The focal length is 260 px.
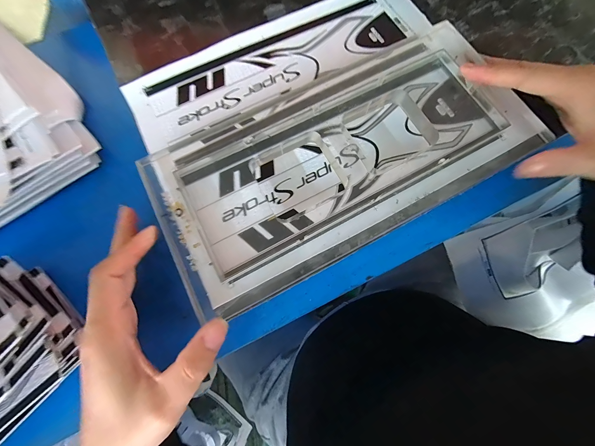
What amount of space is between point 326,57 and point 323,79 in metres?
0.030

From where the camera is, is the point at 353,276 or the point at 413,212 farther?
the point at 353,276

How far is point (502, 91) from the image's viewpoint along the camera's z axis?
224mm

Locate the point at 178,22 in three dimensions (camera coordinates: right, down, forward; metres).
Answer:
(-0.134, -0.226, 0.292)

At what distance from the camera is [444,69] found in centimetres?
24.7

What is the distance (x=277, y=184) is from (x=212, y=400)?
667 millimetres

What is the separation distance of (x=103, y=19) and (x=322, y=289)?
0.391m

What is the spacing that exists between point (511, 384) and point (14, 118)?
27.75 inches

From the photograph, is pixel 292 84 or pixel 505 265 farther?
pixel 505 265

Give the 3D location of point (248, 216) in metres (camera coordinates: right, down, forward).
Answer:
(-0.041, -0.005, 0.220)

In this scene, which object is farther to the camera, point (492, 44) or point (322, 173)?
point (492, 44)

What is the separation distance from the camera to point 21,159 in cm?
23.5

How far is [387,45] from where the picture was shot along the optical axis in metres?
0.273

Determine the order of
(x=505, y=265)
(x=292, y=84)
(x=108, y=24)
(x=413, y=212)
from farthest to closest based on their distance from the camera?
(x=505, y=265) → (x=108, y=24) → (x=292, y=84) → (x=413, y=212)

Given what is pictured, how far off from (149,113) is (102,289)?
0.177 m

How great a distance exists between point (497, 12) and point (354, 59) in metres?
0.178

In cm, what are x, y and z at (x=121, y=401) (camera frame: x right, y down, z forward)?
(-10.4, 10.5, 15.4)

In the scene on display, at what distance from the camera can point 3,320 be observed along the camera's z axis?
0.173 metres

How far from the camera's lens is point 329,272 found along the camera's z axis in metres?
0.237

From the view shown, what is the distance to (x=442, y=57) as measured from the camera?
9.58 inches

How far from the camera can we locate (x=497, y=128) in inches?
8.90

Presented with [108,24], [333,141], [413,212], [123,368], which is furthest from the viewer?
[108,24]

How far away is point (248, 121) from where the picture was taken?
0.800 feet
